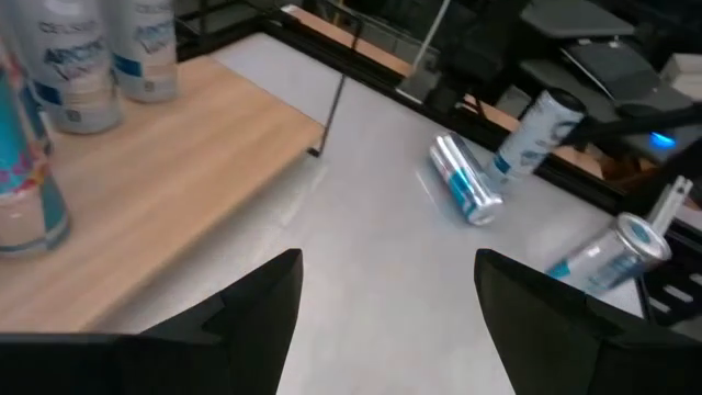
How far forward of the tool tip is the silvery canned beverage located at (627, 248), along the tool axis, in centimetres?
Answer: 19.7
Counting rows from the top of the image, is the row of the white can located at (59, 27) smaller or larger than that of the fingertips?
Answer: smaller
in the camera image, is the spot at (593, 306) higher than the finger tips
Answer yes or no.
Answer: no
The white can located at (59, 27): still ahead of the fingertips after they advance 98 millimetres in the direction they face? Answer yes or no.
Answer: yes
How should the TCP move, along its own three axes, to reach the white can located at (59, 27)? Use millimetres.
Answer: left by 216, up by 85 and forward by 174
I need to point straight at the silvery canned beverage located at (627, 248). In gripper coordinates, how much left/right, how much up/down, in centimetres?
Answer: right by 24.4 and down by 9.8
